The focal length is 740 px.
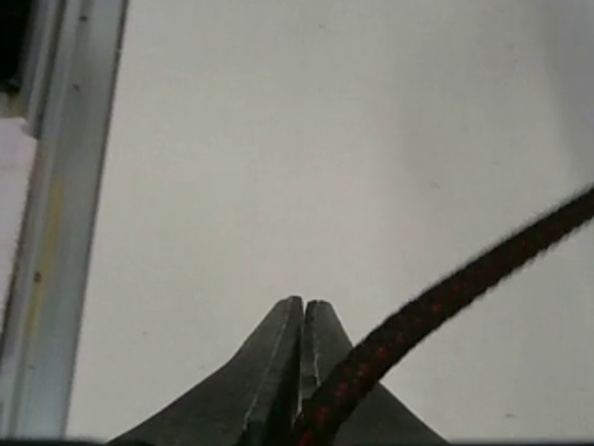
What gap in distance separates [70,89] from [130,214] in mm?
110

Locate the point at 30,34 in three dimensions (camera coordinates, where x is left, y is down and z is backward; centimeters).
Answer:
(17.9, -12.7, -50.5)

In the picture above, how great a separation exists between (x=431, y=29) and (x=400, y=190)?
0.133 metres

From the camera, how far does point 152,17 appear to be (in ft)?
1.690

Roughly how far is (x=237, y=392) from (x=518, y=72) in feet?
1.467

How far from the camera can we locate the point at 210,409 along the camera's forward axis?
90 mm

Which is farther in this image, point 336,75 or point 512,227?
point 336,75

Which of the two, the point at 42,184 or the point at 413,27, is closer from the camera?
the point at 42,184

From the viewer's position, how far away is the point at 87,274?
43.1 centimetres

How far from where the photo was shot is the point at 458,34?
509 mm

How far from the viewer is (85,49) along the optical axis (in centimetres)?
51.2

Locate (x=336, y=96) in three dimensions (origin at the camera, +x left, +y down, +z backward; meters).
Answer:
(-0.026, -0.083, -0.486)

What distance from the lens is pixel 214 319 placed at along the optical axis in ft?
1.362

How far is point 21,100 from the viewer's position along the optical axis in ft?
1.590

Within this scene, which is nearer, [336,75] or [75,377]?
[75,377]

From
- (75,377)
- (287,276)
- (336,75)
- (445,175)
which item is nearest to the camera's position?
(75,377)

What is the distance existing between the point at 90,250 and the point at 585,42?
361 millimetres

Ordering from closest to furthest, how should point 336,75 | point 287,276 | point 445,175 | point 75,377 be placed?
point 75,377
point 287,276
point 445,175
point 336,75

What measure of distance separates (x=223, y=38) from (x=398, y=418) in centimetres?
45.1

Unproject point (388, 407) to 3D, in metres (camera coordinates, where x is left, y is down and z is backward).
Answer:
(-0.012, 0.023, -0.091)

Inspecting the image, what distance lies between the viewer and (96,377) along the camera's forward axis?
0.400 m

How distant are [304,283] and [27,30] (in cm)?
25.9

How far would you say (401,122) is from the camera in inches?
18.75
